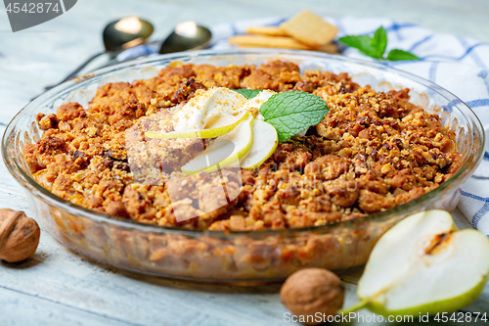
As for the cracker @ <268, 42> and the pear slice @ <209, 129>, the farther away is the cracker.
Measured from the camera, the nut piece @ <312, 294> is 12.8 in away.
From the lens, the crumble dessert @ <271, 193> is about 14.6 in away.
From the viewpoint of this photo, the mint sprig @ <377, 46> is 21.1 in away.
